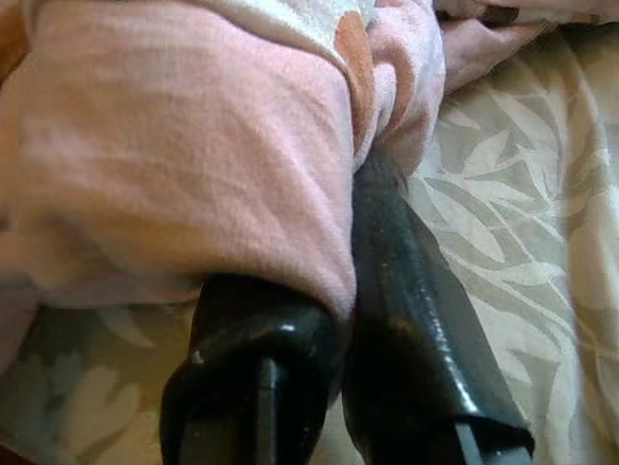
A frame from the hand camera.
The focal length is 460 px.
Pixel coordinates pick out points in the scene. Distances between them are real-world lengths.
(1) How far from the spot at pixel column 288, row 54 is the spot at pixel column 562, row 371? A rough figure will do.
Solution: 0.17 metres
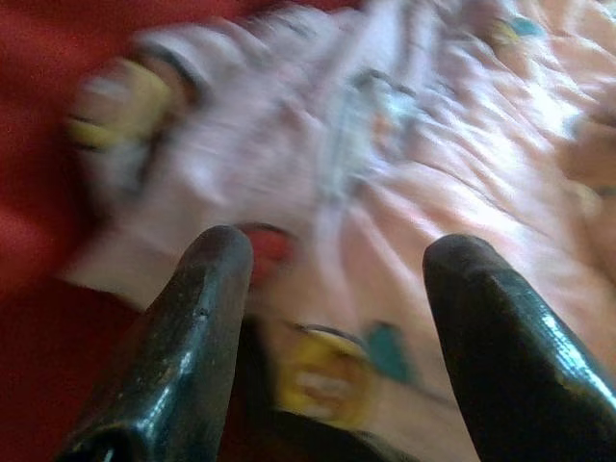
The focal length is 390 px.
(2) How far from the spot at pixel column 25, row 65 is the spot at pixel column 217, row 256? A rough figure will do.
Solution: 0.16 metres
